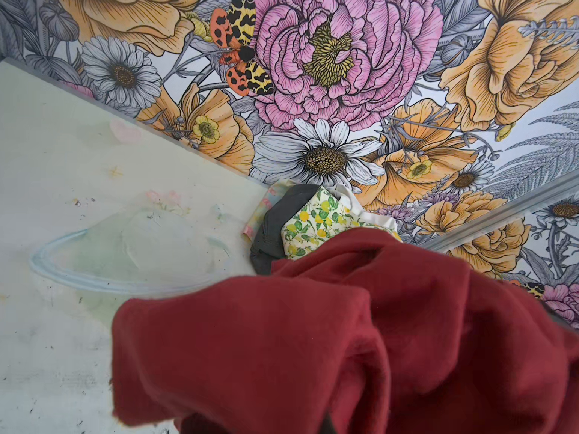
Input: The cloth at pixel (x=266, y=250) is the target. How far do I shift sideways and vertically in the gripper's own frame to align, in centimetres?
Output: left 2.8 and down 18.9
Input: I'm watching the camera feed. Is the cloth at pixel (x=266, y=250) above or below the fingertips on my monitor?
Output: above
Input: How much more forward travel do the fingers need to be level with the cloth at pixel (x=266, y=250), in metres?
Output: 0.348
